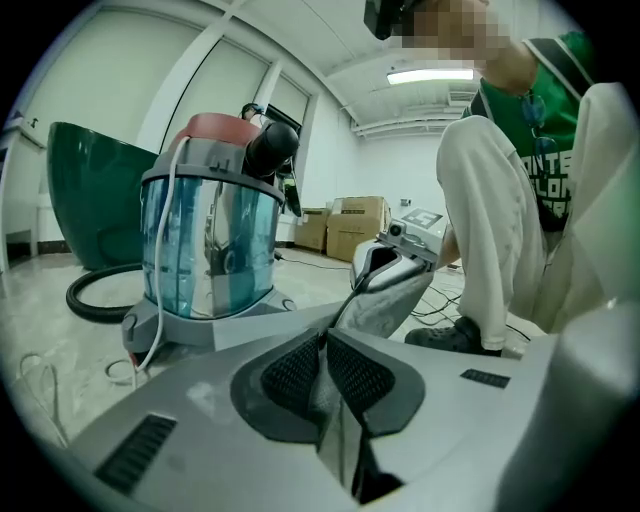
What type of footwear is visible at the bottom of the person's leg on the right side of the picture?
A dark shoe

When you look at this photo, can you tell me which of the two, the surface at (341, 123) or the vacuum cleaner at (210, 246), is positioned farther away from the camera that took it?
the surface at (341, 123)

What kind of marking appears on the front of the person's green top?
White lettering

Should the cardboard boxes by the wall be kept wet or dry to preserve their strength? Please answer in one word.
Dry

